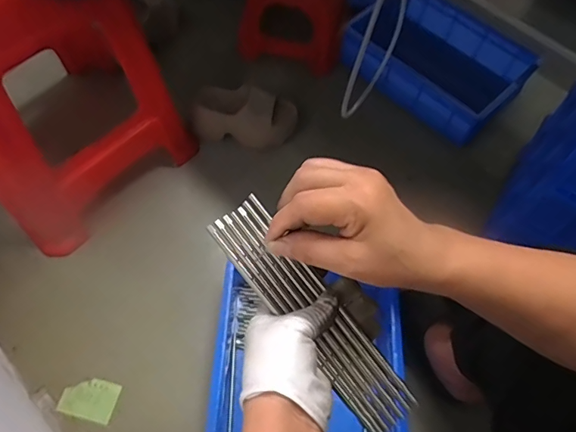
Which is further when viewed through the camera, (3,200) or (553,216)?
(3,200)

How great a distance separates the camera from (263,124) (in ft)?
3.252

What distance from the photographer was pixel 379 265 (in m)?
0.302

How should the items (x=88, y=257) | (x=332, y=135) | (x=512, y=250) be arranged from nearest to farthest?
1. (x=512, y=250)
2. (x=88, y=257)
3. (x=332, y=135)

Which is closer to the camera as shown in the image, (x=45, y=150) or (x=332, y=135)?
(x=332, y=135)

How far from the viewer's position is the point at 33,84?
3.588ft

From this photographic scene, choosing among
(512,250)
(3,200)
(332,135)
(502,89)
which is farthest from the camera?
(502,89)

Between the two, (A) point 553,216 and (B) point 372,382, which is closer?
(B) point 372,382

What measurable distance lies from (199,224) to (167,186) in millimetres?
107

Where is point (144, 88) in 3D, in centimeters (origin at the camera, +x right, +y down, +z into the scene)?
(-26.2, -23.4, 82.2)

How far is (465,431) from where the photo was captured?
0.788 meters

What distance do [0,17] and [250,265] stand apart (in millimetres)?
530

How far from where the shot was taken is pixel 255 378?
310 mm

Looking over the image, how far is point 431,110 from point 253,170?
1.441 ft

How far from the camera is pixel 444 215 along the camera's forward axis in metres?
0.977

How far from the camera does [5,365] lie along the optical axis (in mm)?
761

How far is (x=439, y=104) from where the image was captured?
1031mm

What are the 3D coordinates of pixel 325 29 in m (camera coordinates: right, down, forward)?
(0.087, -0.442, 1.070)

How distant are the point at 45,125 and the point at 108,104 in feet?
0.542

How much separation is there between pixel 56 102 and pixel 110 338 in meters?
0.648

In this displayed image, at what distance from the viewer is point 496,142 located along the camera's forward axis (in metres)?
1.106

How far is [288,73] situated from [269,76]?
4.8cm

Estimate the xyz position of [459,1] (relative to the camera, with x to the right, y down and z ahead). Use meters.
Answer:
(0.435, -0.545, 1.152)
